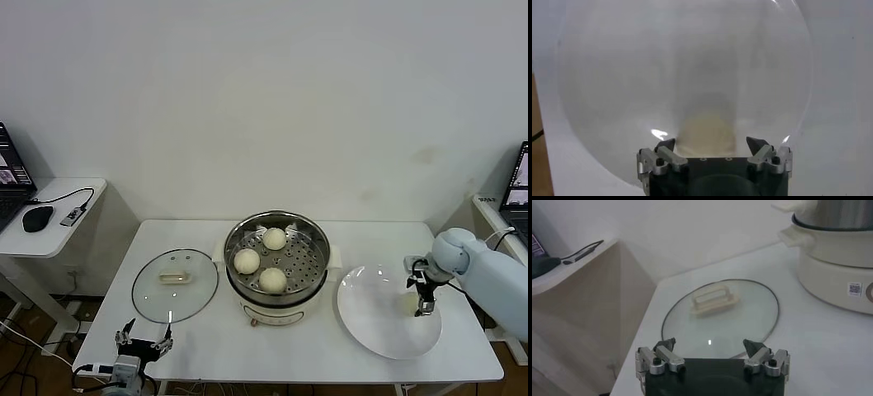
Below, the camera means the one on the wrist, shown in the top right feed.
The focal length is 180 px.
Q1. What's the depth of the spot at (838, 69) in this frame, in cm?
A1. 25.9

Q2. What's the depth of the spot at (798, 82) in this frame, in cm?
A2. 23.8

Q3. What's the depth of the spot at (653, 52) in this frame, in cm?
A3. 22.6

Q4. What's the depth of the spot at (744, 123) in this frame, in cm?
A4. 25.1

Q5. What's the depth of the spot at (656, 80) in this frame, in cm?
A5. 23.2

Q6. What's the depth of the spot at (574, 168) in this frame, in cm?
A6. 24.0

